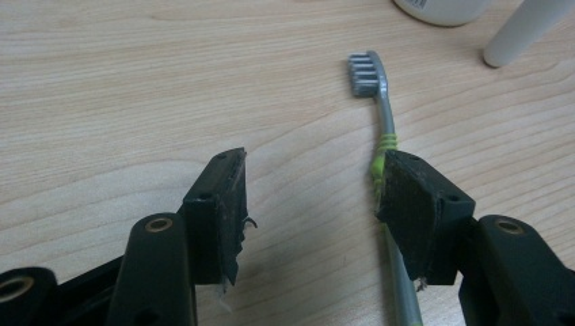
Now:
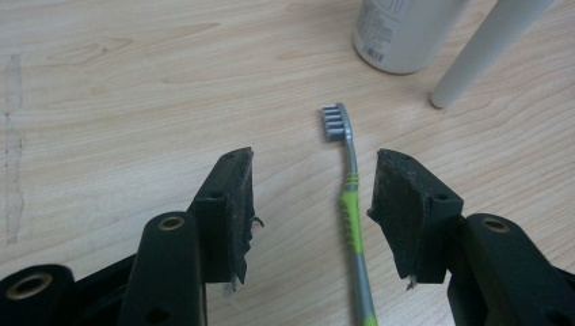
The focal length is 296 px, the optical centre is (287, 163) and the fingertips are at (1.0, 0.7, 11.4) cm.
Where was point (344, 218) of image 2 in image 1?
[377, 192]
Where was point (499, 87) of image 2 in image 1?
[566, 48]
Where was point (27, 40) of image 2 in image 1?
out of view
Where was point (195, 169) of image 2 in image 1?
[184, 121]
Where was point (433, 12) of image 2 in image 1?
out of view
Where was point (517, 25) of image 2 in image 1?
out of view
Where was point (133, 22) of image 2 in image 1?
out of view
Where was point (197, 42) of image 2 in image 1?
out of view
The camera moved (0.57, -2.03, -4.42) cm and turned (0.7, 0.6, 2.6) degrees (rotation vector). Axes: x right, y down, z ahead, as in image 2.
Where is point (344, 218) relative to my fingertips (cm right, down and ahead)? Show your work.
Match in image 1: (377, 192)
Lens distortion: small
Corrected for the turn = (377, 192) rotated by (-0.7, -0.6, -2.6) degrees = (375, 192)
Shift in x = 375 − 344 = 31 px
Pixels from centre = 375 − 287 = 88 px
Depth = (focal length × move right − pixels from centre × move ahead) / shift = (296 × 0.57 − 88 × (-4.42)) / 31 = (168.72 − (-388.96)) / 31 = 557.68 / 31 = 18.0 cm
Right of the camera = (x − centre x) × depth / focal length = (344 − 287) × 18.0 / 296 = 3.5 cm
Down from the camera = (y − centre y) × depth / focal length = (218 − 163) × 18.0 / 296 = 3.3 cm
From the fingertips = (right, down, depth) − fingertips = (3.5, 3.3, 18.0) − (1.0, 0.7, 11.4) = (2.5, 2.6, 6.6) cm
Is that point where the fingertips would close? no
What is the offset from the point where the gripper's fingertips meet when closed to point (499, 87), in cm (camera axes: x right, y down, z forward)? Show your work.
Match in image 1: (566, 48)
Lens distortion: small
Corrected for the turn = (566, 48) rotated by (-0.7, -0.6, -2.6) degrees = (554, 41)
Shift in x = 554 − 499 = 55 px
Pixels from centre = 554 − 287 = 267 px
Depth = (focal length × move right − pixels from centre × move ahead) / shift = (296 × 0.57 − 267 × (-4.42)) / 55 = (168.72 − (-1180.14)) / 55 = 1348.86 / 55 = 24.5 cm
Right of the camera ≈ 17.8 cm
Down from the camera ≈ -6.3 cm
From the fingertips = (right, down, depth) − fingertips = (17.8, -6.3, 24.5) − (1.0, 0.7, 11.4) = (16.8, -7.0, 13.1) cm
Is that point where the fingertips would close? no
